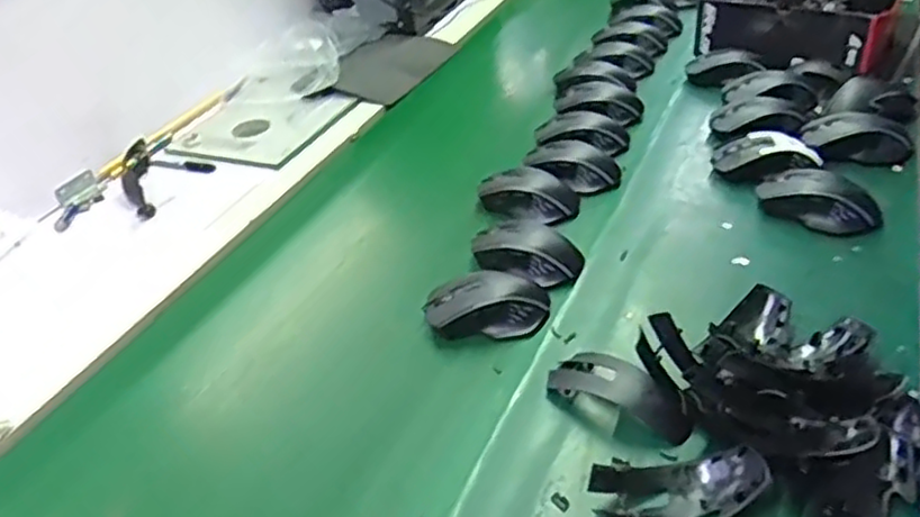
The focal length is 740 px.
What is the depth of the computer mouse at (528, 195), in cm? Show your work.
Edge pixels: (478, 186), (580, 203)
Physical size: about 11.8 cm
Size in the image = sqrt((580 - 478)^2 + (203 - 186)^2) = 103 px
Depth = focal length * physical size / size in the image = 740 * 11.8 / 103 = 84.8 cm
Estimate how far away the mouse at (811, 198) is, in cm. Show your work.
Edge pixels: (757, 184), (882, 226)
Physical size: about 13.7 cm
Size in the image = sqrt((882 - 757)^2 + (226 - 184)^2) = 132 px
Depth = focal length * physical size / size in the image = 740 * 13.7 / 132 = 76.8 cm
